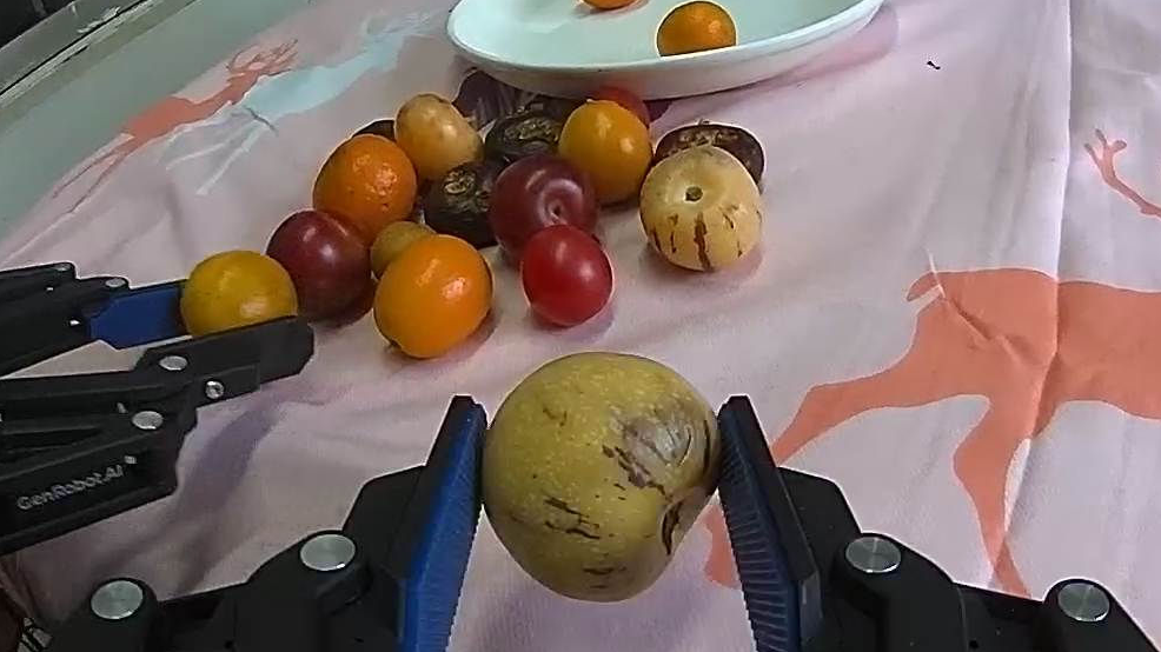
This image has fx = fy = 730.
- For moving the small orange at (438, 288) to the pale speckled fruit at (602, 448), state the direction in the image: up or down.
A: down
B: up
- A
- i need to know: does the small orange at (438, 288) go farther from the camera or closer to the camera when it's moved to the pale speckled fruit at (602, 448)?
A: farther
B: closer
- B
- Considering only width, is the pale speckled fruit at (602, 448) narrow enough to pass between fingers opened to 2 centimetres?
A: No
B: Yes
- A
- Given a maximum jaw aperture of 2 centimetres, is the small orange at (438, 288) too wide to be grasped between the jaws?
A: Yes
B: No
- A
